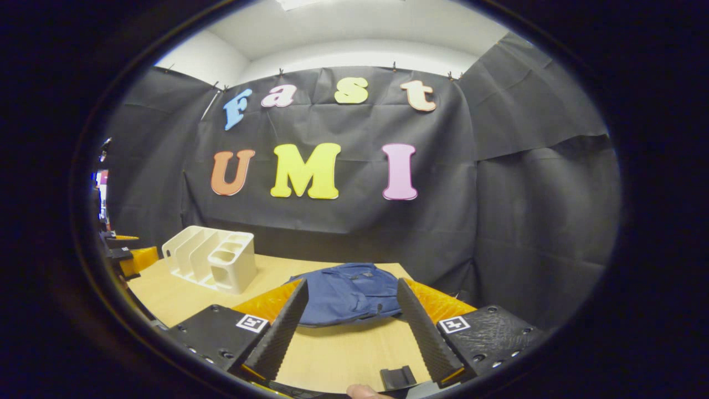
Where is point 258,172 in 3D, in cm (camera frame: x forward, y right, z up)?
(82.6, -47.8, 25.7)

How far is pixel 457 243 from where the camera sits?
77.7 cm

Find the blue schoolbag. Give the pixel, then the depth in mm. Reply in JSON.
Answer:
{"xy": [346, 291], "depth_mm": 402}

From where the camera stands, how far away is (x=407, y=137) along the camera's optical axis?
0.771 metres

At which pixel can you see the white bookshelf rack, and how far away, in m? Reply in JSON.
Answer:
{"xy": [214, 265], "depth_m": 0.414}

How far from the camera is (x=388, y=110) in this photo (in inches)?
31.13

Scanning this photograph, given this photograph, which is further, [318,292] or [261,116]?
[261,116]

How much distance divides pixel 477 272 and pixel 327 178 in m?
0.918

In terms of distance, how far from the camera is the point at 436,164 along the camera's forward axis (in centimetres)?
77.4

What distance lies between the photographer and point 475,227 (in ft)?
2.444

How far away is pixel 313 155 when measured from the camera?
2.671 ft

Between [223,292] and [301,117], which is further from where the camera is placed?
[301,117]

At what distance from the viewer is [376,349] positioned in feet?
0.999

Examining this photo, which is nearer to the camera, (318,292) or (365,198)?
(318,292)

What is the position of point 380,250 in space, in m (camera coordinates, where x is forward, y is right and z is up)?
(0.867, 0.145, -0.188)

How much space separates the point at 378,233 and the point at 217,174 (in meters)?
0.973

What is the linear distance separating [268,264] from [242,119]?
3.124ft

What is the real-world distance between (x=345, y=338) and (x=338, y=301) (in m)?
0.121

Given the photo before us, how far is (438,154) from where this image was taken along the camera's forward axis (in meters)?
0.764
